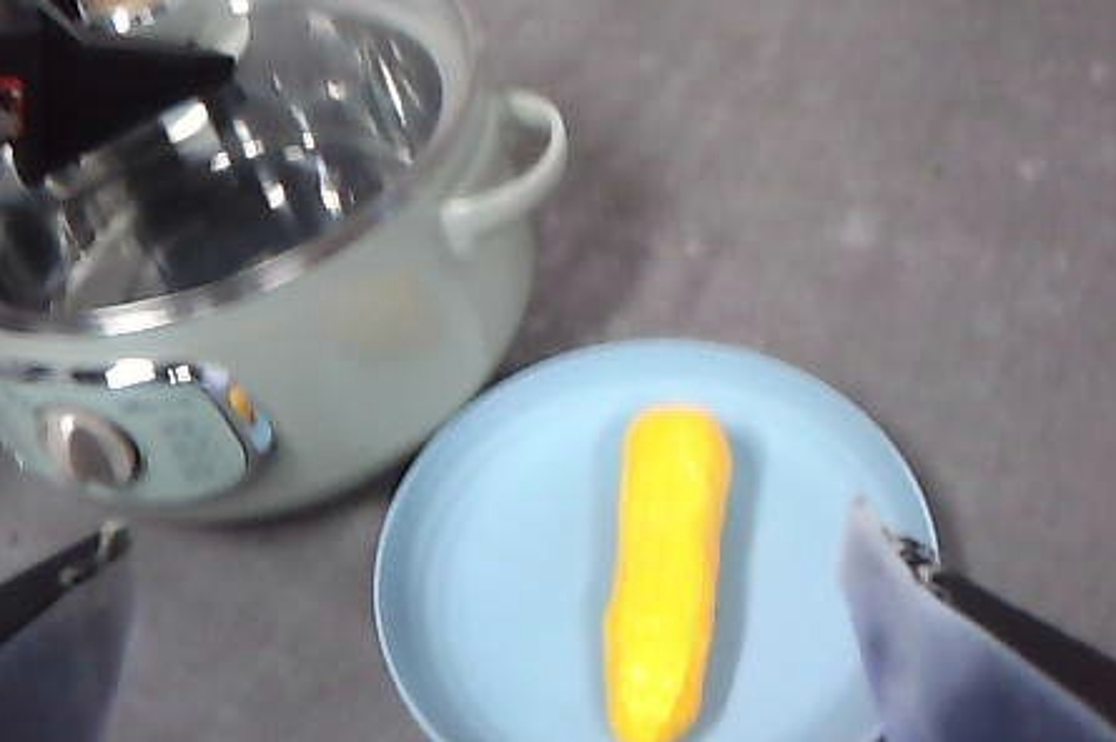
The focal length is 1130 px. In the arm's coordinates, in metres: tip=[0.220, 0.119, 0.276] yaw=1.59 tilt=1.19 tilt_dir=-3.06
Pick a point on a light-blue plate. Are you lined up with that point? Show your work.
Light-blue plate: at (497, 547)
Where the gripper would land if it went straight down: below the image
Offset right in the image ≈ -0.036 m
Offset up in the image ≈ 0.184 m
Image right, in the arm's axes = (cos(yaw), sin(yaw)) = (cos(1.59), sin(1.59)) = (-0.019, 1.000)
Image up, in the arm's axes = (-sin(yaw), cos(yaw)) = (-1.000, -0.019)
Move = offset right × image right + offset up × image up = -0.036 × (-0.019, 1.000) + 0.184 × (-1.000, -0.019) = (-0.183, -0.039) m
New position = tip + move = (0.220, 0.119) + (-0.183, -0.039) = (0.037, 0.080) m
Distance to move = √((-0.183)² + (-0.039)²) = 0.187 m
Lined up (within 0.02 m)? 0.187 ≥ 0.02, so no
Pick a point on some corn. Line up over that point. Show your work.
Corn: at (675, 447)
Where the gripper would land if it went straight down: below the image
Offset right in the image ≈ 0.035 m
Offset up in the image ≈ 0.192 m
Image right, in the arm's axes = (cos(yaw), sin(yaw)) = (cos(1.59), sin(1.59)) = (-0.019, 1.000)
Image up, in the arm's axes = (-sin(yaw), cos(yaw)) = (-1.000, -0.019)
Move = offset right × image right + offset up × image up = 0.035 × (-0.019, 1.000) + 0.192 × (-1.000, -0.019) = (-0.193, 0.031) m
New position = tip + move = (0.220, 0.119) + (-0.193, 0.031) = (0.027, 0.150) m
Distance to move = √((-0.193)² + 0.031²) = 0.195 m
Already lined up (within 0.02 m)? 0.195 ≥ 0.02, so no
